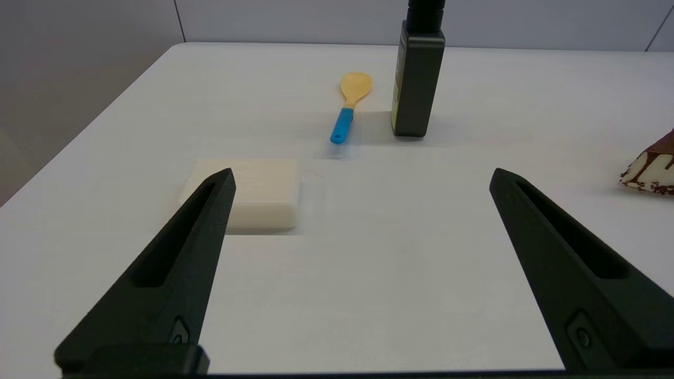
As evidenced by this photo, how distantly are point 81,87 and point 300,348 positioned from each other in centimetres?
71.1

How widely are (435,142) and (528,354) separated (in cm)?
22.1

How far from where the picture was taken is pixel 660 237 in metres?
0.260

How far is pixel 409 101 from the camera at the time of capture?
1.083 ft

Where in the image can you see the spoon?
(347,107)

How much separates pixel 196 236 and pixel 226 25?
0.583 m

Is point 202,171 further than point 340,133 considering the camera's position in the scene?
No

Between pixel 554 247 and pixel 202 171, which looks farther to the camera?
pixel 202 171

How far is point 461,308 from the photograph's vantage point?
0.693ft

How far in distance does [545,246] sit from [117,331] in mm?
99

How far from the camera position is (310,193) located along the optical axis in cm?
29.0

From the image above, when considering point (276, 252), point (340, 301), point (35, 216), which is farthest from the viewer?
point (35, 216)

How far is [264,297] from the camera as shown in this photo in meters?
0.214

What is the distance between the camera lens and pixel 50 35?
0.574 metres

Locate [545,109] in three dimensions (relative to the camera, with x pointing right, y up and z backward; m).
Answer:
(0.254, 0.106, -0.421)

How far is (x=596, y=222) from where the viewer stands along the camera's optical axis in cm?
27.1

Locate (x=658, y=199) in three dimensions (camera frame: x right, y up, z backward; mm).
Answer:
(277, -4, -294)

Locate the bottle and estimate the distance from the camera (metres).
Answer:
(416, 79), 0.315 metres

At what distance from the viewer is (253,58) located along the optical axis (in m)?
0.531
